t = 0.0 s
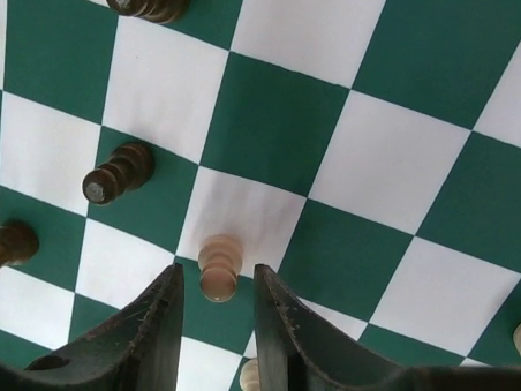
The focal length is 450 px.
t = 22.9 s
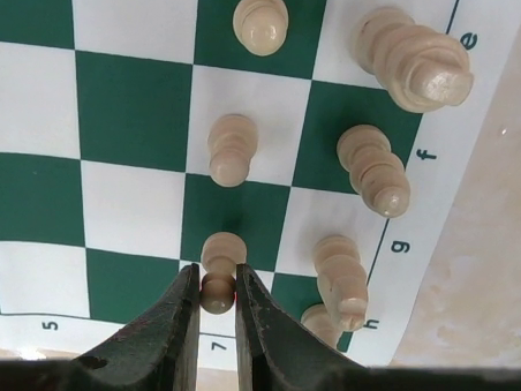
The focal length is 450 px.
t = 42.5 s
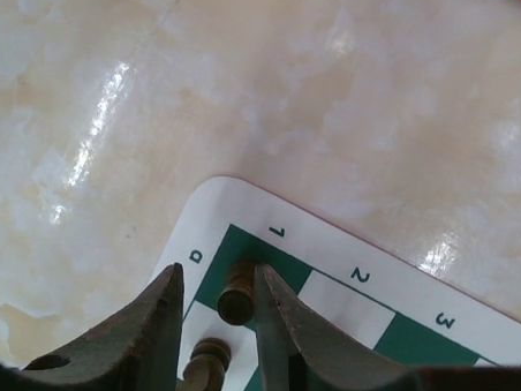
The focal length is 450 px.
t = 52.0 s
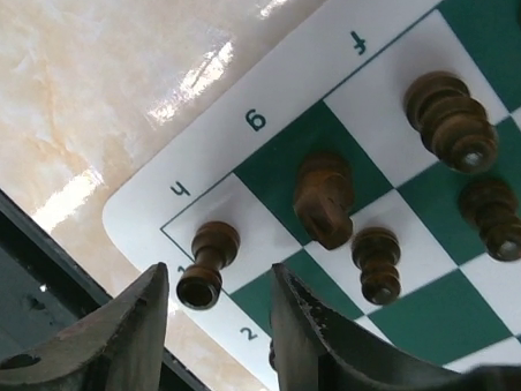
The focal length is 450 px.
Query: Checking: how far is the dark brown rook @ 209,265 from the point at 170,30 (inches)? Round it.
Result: 3 inches
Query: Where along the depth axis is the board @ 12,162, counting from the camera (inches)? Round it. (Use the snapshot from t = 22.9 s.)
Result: 6 inches
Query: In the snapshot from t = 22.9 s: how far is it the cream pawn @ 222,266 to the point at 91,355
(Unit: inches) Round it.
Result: 3 inches
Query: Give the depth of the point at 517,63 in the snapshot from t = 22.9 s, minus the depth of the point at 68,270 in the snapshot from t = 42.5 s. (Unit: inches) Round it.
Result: -2 inches
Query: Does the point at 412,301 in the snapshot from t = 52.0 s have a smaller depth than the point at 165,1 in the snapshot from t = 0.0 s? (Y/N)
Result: N
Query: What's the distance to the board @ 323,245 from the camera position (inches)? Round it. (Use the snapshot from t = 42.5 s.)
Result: 7 inches
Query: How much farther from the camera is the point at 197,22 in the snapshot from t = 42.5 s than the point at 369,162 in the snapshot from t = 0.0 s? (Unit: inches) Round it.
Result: 1 inch
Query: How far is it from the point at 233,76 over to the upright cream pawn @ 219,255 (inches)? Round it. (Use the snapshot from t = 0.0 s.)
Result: 2 inches
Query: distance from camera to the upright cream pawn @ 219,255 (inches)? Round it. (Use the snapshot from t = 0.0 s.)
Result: 6 inches
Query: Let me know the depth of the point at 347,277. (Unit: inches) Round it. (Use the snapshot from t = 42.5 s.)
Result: 7 inches
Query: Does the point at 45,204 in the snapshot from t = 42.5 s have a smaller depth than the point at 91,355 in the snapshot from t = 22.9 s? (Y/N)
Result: N
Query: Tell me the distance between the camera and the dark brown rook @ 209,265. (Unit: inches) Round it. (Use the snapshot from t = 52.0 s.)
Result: 6 inches
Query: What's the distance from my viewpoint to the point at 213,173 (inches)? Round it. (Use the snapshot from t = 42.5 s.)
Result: 7 inches
